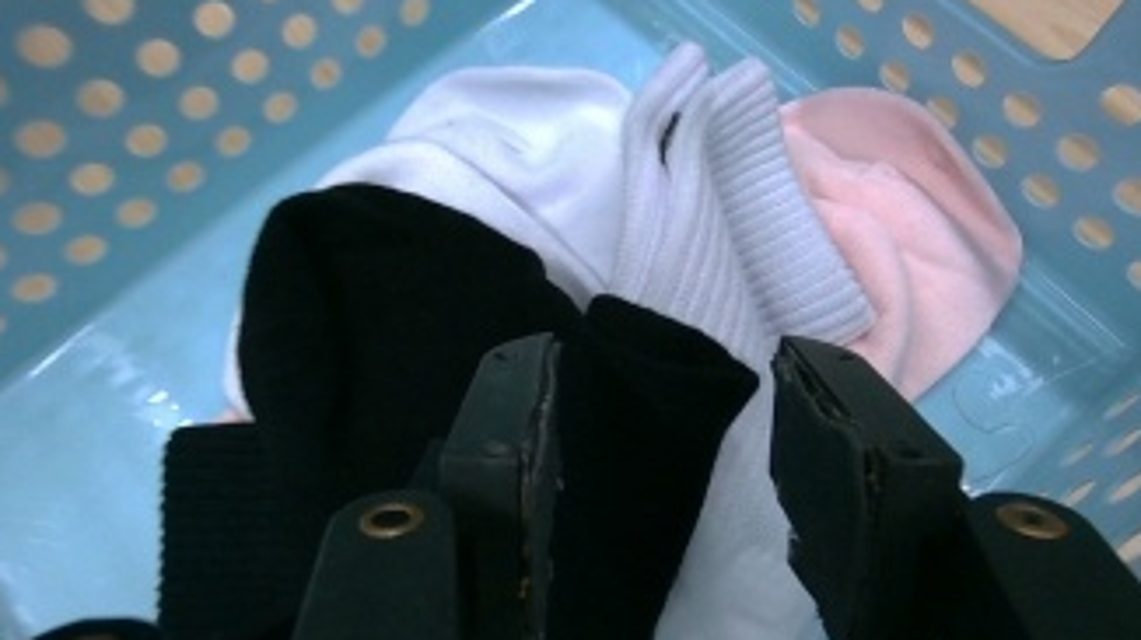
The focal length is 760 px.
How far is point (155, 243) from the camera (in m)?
0.201
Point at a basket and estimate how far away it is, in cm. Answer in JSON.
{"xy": [124, 89], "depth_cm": 16.7}
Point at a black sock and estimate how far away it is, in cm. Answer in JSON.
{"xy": [369, 333], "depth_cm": 17.3}
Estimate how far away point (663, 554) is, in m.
0.127
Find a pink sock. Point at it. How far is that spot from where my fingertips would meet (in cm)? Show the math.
Where the fingertips would meet: at (660, 393), depth ≈ 11.2 cm
Pink sock: at (911, 229), depth ≈ 18.1 cm
Forward = object depth − fingertip depth = 18.1 − 11.2 = 6.9 cm
Right of the fingertips ≈ 6.5 cm
Down from the fingertips ≈ -3.5 cm
Distance = √(forward² + right² + down²) = √(6.9² + 6.5² + (-3.5)²) = 10.1 cm
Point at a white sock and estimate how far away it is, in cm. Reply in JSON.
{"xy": [736, 176], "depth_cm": 16.8}
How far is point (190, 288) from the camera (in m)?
0.206
